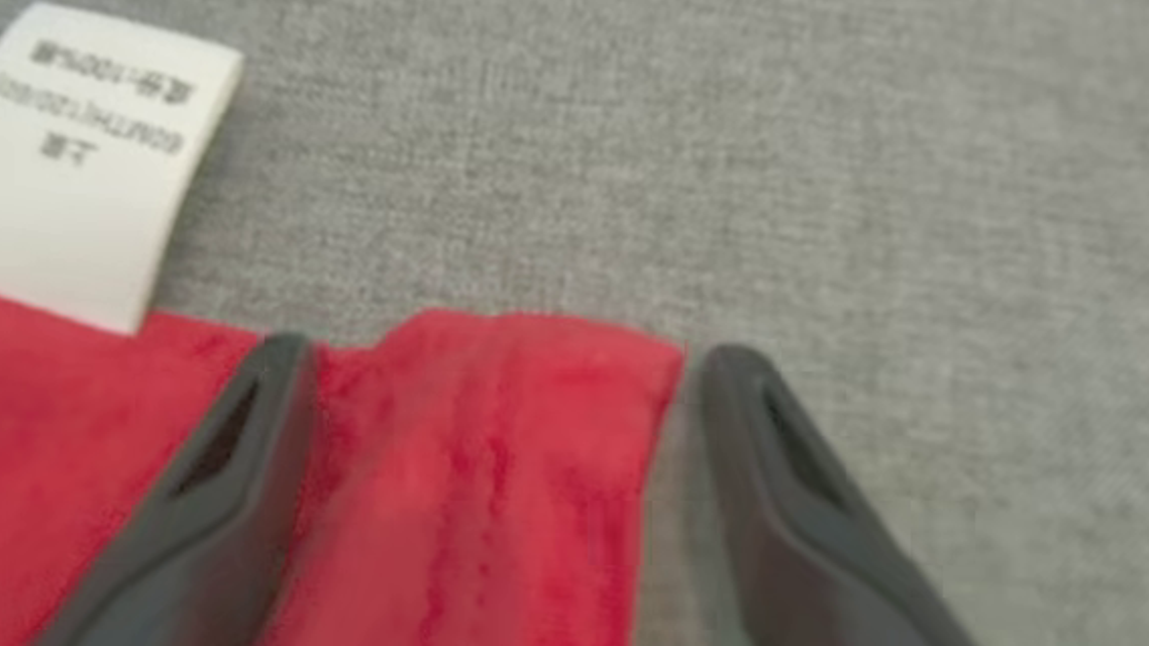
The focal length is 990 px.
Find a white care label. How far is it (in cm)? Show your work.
Position in the image: (51, 184)
Opposite edges: (4, 298), (117, 19)
Size in pixels = sqrt((117 - 4)**2 + (298 - 19)**2) = 301 px
Physical size ~ 3.1 cm
Depth = focal length * physical size / size in pixels = 990 * 3.1 / 301 = 10.2 cm
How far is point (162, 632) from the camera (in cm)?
7.0
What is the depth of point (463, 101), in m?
0.111
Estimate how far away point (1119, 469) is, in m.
0.102
